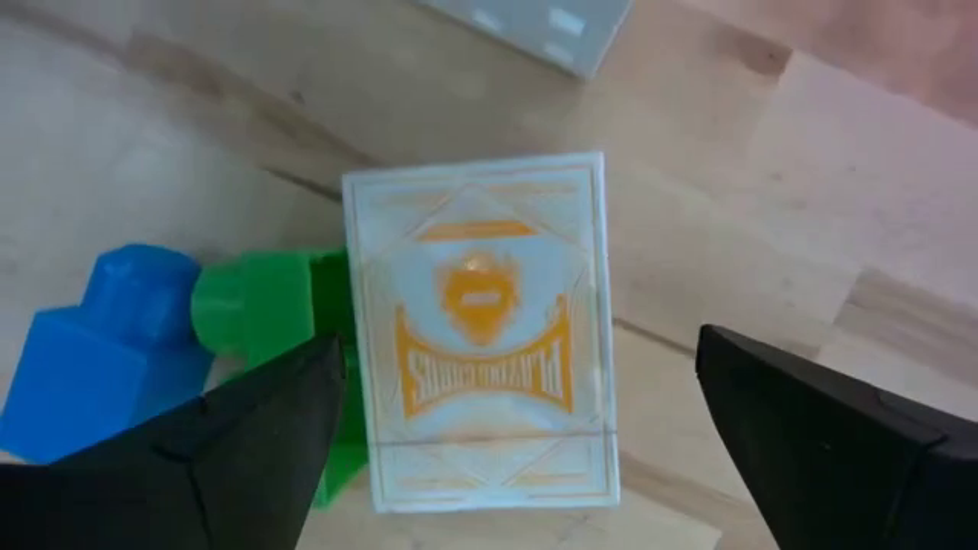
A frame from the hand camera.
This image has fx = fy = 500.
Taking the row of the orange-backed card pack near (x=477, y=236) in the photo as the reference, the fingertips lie below it.
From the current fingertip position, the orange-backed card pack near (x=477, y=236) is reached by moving 13 mm left, 20 mm up and 24 mm forward.
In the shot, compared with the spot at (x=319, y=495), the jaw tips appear higher.
